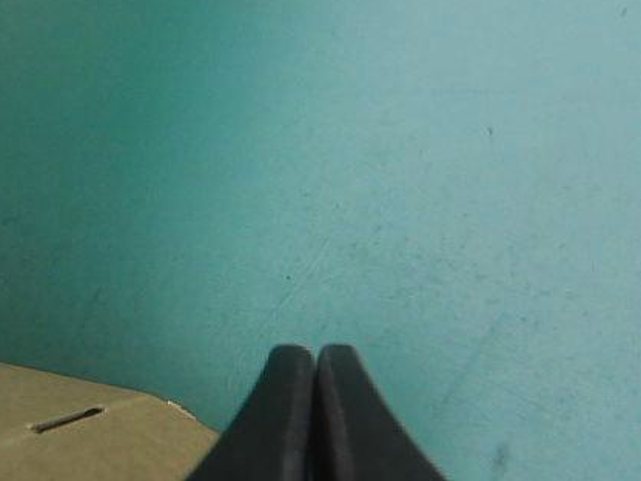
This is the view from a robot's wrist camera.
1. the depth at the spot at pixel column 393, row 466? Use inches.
3.4 inches
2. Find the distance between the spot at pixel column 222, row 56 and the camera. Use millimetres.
371 millimetres
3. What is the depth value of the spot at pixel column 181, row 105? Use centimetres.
36.9 centimetres
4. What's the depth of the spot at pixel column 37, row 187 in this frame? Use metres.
0.366 metres
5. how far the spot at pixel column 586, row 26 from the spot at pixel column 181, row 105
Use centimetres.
19.8 centimetres
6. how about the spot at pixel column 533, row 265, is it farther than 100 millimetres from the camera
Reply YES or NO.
YES
